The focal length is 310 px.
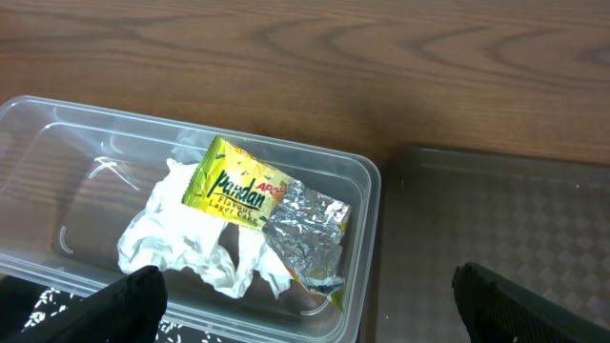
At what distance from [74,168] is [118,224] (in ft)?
0.31

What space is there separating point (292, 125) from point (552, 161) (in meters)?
0.27

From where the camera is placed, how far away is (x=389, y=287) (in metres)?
0.27

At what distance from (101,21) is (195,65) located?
0.581 feet

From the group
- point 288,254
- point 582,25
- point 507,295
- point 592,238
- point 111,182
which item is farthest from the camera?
point 582,25

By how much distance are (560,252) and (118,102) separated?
0.50 metres

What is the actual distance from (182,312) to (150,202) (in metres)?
0.10

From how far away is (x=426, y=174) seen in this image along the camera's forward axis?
0.31m

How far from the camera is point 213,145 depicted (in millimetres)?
234

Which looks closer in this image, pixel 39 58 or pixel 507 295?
pixel 507 295

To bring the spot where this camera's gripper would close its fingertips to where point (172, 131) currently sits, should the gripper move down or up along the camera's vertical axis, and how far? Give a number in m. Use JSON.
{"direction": "up", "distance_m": 0.067}

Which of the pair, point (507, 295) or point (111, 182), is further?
point (111, 182)

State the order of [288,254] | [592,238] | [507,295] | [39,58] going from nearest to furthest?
[507,295] → [288,254] → [592,238] → [39,58]

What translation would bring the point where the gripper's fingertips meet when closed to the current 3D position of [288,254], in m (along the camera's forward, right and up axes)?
(0.129, -0.013, -0.026)

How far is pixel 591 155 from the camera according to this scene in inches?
12.32

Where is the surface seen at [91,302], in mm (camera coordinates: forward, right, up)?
(68, -48, -29)

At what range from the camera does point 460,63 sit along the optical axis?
1.210ft

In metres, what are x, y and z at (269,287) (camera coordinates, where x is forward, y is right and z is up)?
(0.285, -0.035, -0.107)

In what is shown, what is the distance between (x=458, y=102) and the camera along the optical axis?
34.8 centimetres

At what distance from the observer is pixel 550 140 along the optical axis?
322 millimetres

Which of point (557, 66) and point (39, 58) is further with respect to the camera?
point (39, 58)

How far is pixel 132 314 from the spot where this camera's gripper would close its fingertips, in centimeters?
4.7

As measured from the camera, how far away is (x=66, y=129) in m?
0.30

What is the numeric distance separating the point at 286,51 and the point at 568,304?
38.6cm

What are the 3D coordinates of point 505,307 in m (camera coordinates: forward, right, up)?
(0.073, 0.047, -0.032)

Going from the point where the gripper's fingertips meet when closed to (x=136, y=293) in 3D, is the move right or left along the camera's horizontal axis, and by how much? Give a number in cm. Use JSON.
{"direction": "left", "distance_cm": 4.4}

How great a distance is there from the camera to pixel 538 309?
6.5 centimetres
